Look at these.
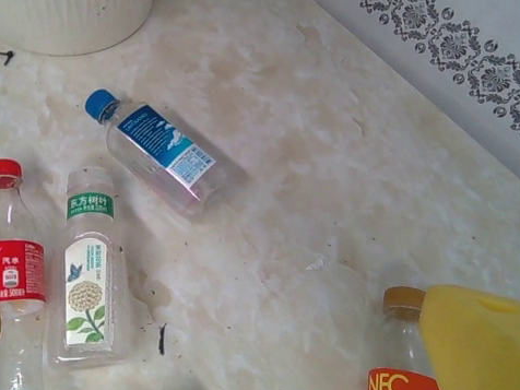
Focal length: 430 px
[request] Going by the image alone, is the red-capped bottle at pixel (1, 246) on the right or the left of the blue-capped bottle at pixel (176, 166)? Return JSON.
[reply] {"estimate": "left"}
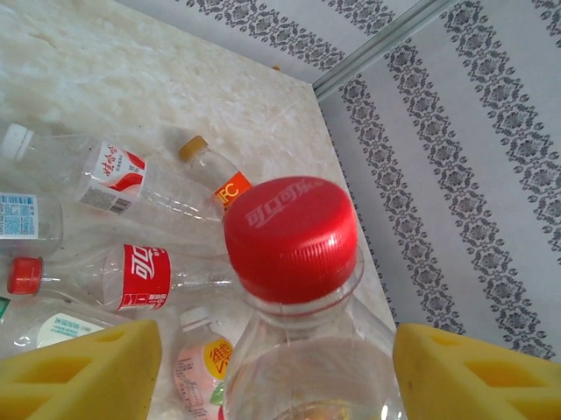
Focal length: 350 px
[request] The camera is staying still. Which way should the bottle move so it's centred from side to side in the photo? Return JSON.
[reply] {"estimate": "right"}
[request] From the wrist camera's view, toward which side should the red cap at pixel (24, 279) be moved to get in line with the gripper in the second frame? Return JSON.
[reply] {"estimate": "right"}
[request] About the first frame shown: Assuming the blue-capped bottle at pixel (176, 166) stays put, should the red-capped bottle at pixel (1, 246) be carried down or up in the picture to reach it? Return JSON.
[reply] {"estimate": "up"}
